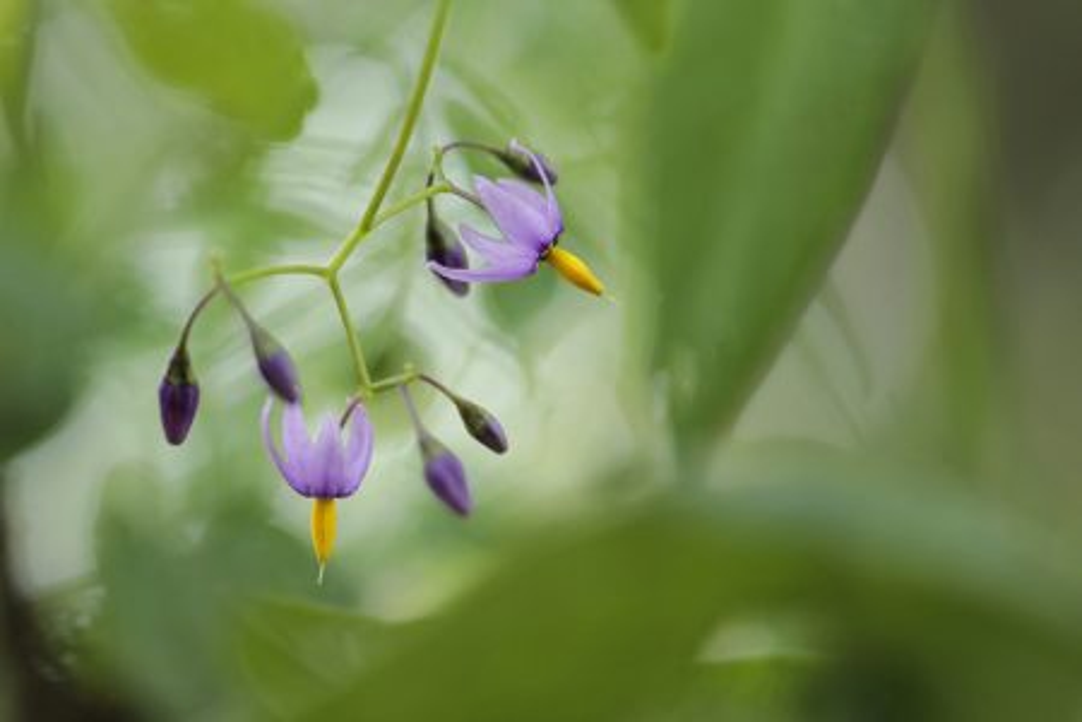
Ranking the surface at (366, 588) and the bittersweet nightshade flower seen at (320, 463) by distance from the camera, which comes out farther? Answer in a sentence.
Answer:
The surface at (366, 588), it's more distant.
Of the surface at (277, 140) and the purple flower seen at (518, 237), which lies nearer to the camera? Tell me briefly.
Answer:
The purple flower seen at (518, 237), it seems.
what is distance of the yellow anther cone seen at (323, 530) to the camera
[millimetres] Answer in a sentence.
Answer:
The depth is 238 millimetres.
